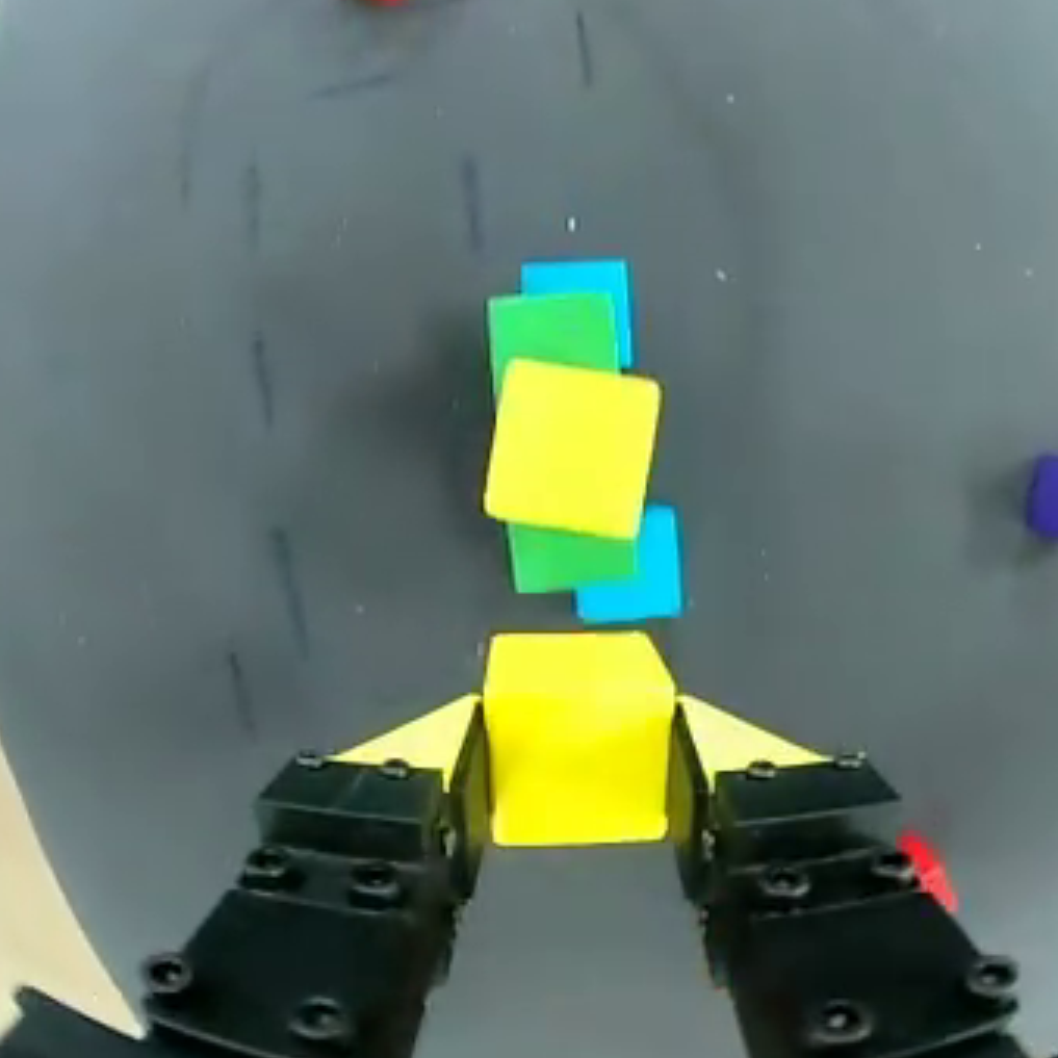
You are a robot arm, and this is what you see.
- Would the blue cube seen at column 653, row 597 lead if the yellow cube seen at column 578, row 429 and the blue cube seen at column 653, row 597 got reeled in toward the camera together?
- No.
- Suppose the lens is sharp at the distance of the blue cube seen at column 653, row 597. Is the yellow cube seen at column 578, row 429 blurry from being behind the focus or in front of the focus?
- In front of the focus.
